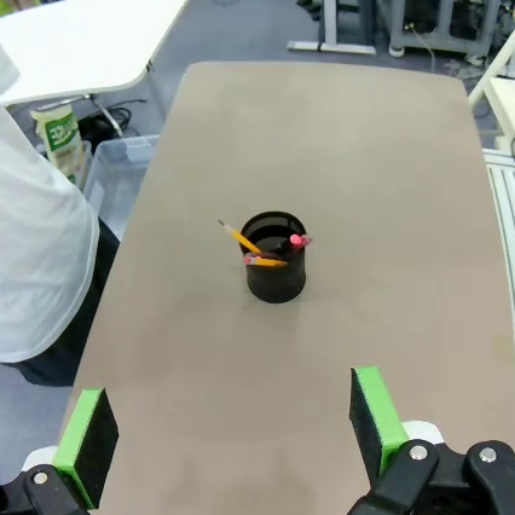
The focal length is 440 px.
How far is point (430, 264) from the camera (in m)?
0.588
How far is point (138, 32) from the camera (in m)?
1.046
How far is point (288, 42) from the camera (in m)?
2.559
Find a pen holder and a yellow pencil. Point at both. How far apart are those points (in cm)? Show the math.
Pen holder: pixel (277, 284), depth ≈ 55.5 cm
Yellow pencil: pixel (244, 242), depth ≈ 54.3 cm
Difference across the image ≈ 6.8 cm
Depth difference = 55.5 - 54.3 = 1.2 cm
Distance = √(difference across the image² + depth difference²) = √(6.8² + 1.2²) = 6.9 cm
